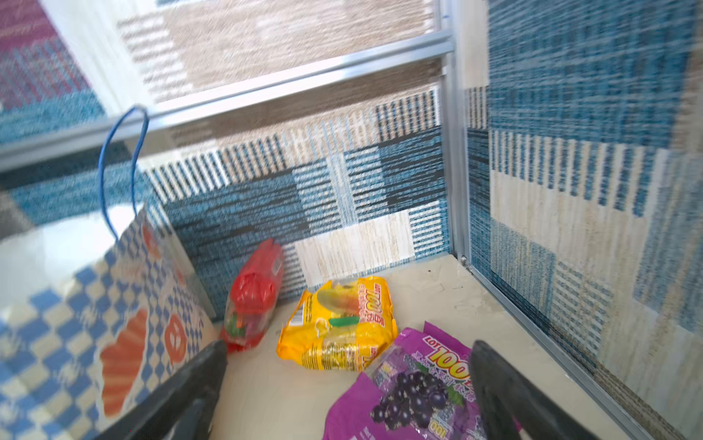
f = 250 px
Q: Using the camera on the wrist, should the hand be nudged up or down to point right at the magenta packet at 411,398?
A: down
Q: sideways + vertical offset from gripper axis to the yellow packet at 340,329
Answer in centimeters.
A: left by 0.7, down by 21.9
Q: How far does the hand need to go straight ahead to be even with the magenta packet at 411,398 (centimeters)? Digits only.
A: 8.5
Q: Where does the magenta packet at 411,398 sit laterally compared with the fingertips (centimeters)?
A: right by 6.7
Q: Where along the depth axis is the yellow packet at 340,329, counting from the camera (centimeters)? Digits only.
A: 37.1
